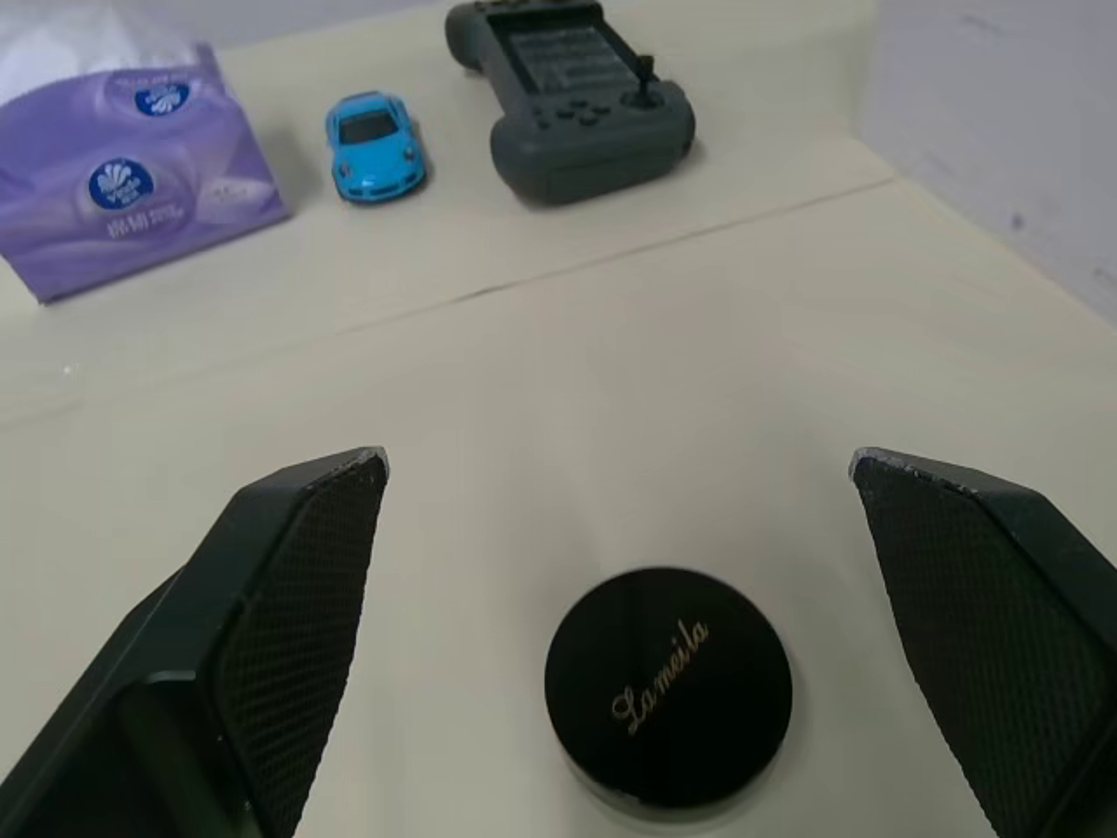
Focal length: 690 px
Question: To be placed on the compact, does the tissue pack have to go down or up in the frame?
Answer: Down.

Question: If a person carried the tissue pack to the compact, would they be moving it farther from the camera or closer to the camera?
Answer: Closer.

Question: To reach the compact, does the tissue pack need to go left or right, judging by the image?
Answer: Right.

